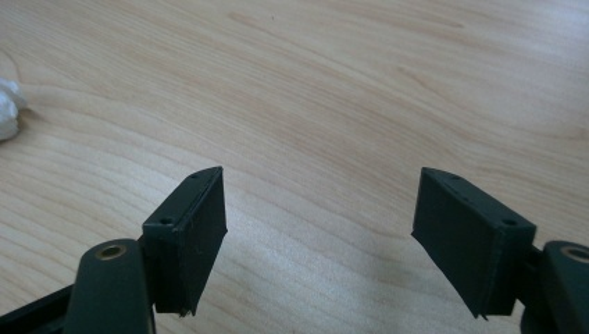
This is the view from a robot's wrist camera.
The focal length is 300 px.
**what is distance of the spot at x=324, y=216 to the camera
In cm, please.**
Maybe 13.5 centimetres.

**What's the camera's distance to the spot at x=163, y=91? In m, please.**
Roughly 0.169 metres from the viewpoint.

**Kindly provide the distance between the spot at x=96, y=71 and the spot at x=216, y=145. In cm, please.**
It's about 9.2 centimetres.

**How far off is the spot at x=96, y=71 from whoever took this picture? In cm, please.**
It's roughly 17.6 centimetres from the lens.

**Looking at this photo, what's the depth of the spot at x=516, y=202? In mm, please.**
138 millimetres, roughly.

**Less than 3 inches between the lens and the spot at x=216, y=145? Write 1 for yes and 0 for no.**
0

